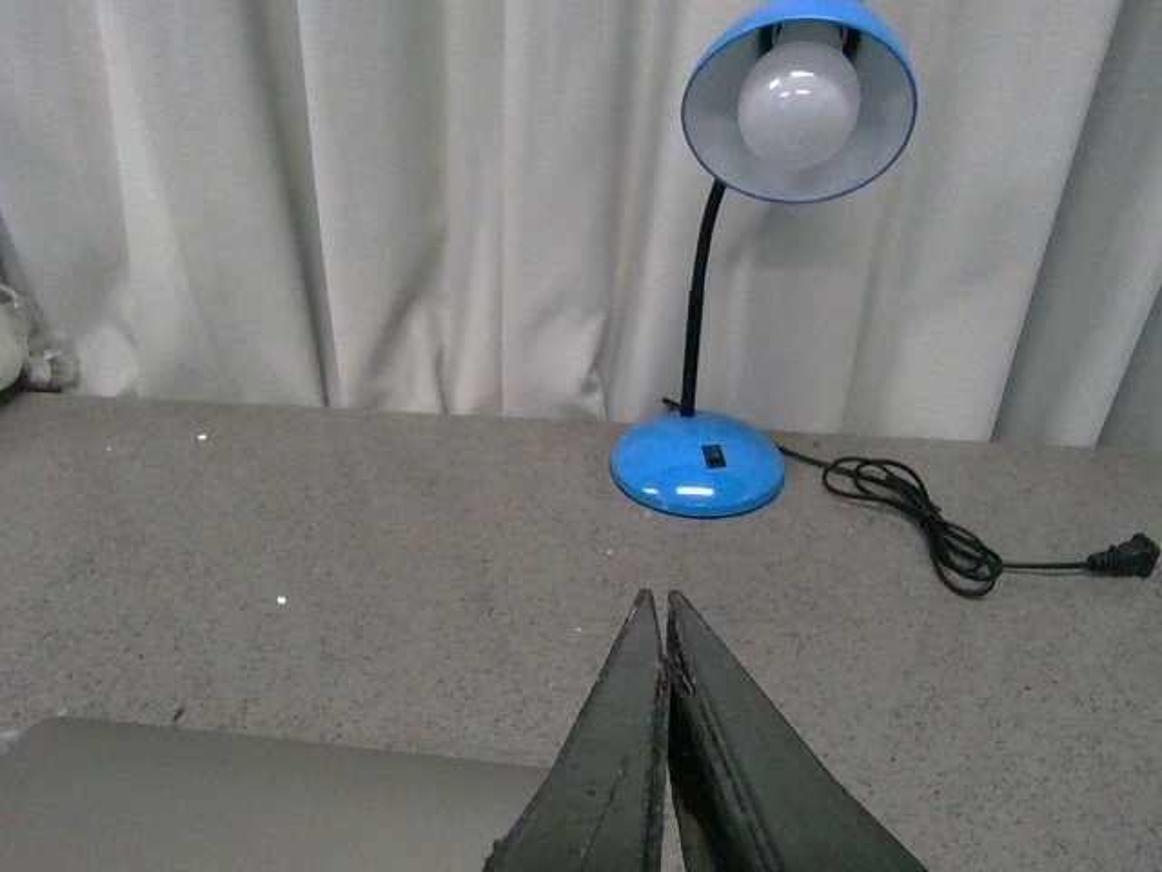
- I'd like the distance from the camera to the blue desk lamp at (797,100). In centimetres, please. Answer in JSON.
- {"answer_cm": 34.9}
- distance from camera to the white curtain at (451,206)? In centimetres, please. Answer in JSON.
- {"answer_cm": 63.0}
